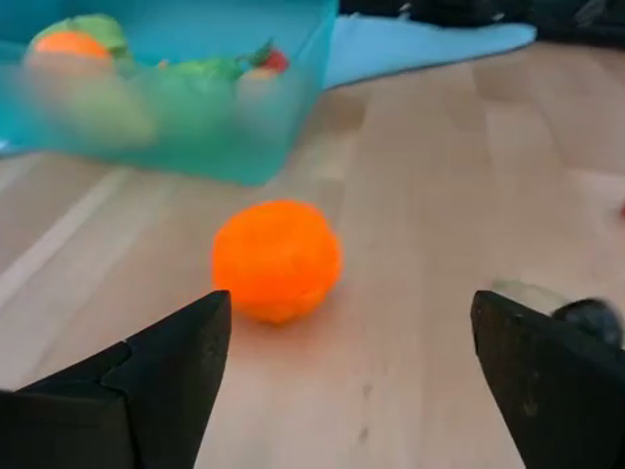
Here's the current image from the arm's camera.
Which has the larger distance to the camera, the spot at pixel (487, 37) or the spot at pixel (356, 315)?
The spot at pixel (487, 37).
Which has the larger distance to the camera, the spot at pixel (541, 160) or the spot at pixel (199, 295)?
The spot at pixel (541, 160).
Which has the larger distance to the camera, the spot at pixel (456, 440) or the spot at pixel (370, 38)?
The spot at pixel (370, 38).
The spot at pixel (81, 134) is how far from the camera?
Approx. 24.3 centimetres.
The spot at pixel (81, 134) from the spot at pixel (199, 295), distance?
Approx. 13.5 centimetres.
